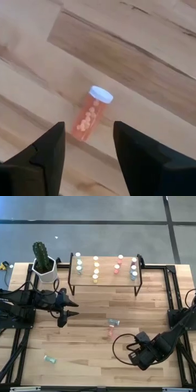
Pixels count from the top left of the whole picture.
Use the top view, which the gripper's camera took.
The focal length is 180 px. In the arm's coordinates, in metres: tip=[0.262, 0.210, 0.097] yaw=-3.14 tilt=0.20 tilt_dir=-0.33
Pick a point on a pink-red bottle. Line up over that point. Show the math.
Pink-red bottle: pixel (89, 115)
Where the gripper would land: (101, 88)
Error right in the picture ~ -0.012 m
Error up in the picture ~ -0.035 m
Picture right, in the arm's axes = (cos(yaw), sin(yaw)) = (cos(-3.14), sin(-3.14)) = (-1.000, -0.002)
Picture up, in the arm's axes = (-sin(yaw), cos(yaw)) = (0.002, -1.000)
Move = error right * picture right + error up * picture up = -0.012 * (-1.000, -0.002) + (-0.035) * (0.002, -1.000) = (0.012, 0.035) m
Target = tip + move = (0.262, 0.210) + (0.012, 0.035) = (0.274, 0.245) m
Distance to move = sqrt(0.012**2 + 0.035**2) = 0.037 m
Lined up before the move (within 0.02 m)? 0.037 >= 0.02, so no
